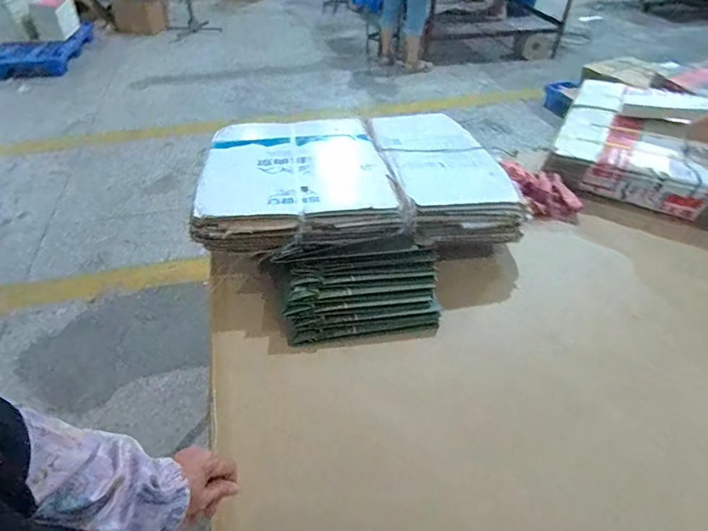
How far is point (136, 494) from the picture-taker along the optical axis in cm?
40.4

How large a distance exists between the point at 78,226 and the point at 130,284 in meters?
0.716

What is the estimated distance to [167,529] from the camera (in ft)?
1.447

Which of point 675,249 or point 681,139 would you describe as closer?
point 675,249

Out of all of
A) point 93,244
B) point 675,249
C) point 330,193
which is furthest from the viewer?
point 93,244

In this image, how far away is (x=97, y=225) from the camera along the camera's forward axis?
2359 mm

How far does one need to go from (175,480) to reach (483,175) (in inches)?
30.94

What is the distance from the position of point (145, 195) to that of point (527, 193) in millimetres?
2259

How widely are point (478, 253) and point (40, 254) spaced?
230.3cm

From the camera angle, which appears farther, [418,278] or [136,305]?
[136,305]

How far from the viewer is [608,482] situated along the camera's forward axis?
0.617m

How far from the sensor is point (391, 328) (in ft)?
2.560

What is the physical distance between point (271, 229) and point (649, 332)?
694 millimetres

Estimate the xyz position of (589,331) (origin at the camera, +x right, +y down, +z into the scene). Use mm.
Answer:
(407, 115, 787)

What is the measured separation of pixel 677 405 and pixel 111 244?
236.6 centimetres

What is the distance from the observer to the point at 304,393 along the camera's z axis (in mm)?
705

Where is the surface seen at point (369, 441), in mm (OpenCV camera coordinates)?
(21, 263, 660)

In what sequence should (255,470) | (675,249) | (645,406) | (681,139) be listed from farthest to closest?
1. (681,139)
2. (675,249)
3. (645,406)
4. (255,470)

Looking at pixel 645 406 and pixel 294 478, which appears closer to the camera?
pixel 294 478

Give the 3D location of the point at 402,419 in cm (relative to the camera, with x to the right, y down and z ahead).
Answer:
(7.3, 23.6, 68.2)

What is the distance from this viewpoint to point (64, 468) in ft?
1.162

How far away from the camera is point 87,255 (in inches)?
86.63

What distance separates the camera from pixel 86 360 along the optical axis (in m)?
1.579
